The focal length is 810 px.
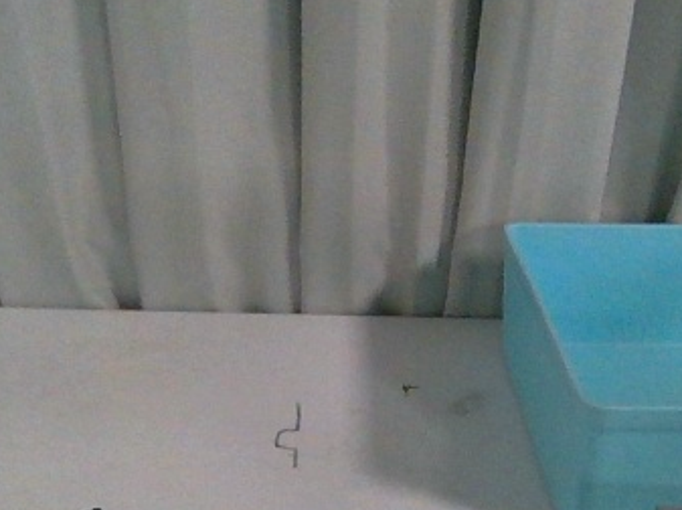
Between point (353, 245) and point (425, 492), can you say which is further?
point (353, 245)

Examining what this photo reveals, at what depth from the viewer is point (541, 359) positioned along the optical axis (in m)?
0.48

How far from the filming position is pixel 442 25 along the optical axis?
1.831 feet

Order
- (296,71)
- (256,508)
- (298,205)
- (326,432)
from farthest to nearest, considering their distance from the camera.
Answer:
1. (298,205)
2. (296,71)
3. (326,432)
4. (256,508)

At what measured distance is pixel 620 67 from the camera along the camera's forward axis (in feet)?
1.85

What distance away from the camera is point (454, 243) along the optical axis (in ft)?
2.11

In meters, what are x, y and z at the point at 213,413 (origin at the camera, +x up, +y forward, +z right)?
(-0.110, 0.552, -0.088)

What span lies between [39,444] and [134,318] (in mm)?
169

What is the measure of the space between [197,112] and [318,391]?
8.52 inches

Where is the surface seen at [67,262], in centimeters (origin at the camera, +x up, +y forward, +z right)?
(-0.7, 65.7, -22.0)

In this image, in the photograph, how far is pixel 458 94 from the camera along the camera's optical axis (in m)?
0.59

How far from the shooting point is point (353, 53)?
1.838 ft

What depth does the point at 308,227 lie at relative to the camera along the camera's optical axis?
0.64 m

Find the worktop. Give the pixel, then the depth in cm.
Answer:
(110, 462), 50.5 cm

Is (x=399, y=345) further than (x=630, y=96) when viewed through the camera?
Yes

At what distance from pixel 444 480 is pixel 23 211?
1.252 feet

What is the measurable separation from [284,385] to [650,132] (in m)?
0.33

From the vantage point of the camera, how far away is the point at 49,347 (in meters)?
0.63
